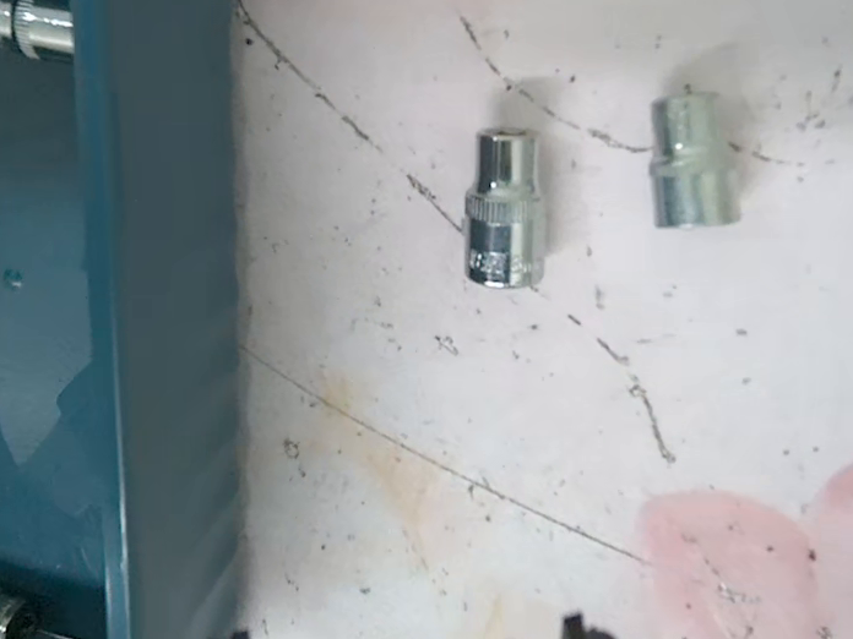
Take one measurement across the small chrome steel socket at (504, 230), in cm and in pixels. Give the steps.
Physical size ≈ 3.0 cm
Opposite edges: (504, 129), (504, 287)
Size in pixels = 287 - 129 = 158 px
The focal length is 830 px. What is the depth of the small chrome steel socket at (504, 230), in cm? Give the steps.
Depth = focal length * physical size / size in pixels = 830 * 3.0 / 158 = 15.8 cm
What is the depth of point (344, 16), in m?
0.183
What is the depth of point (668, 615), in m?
0.186
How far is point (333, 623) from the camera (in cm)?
21.7
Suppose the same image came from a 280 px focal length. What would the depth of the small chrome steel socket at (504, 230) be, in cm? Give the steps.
Depth = focal length * physical size / size in pixels = 280 * 3.0 / 158 = 5.3 cm
